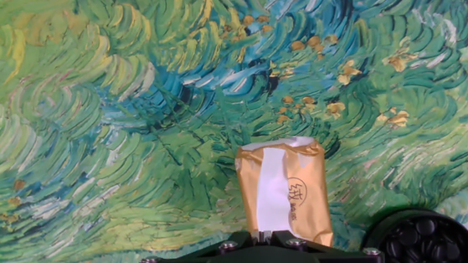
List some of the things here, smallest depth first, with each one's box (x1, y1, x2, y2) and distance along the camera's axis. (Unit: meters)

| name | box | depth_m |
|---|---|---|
| black stone | [386, 240, 402, 258] | 0.416 |
| black stone | [399, 227, 419, 246] | 0.418 |
| black stone | [432, 244, 446, 262] | 0.420 |
| black stone | [416, 219, 436, 236] | 0.422 |
| black stone | [446, 243, 460, 260] | 0.422 |

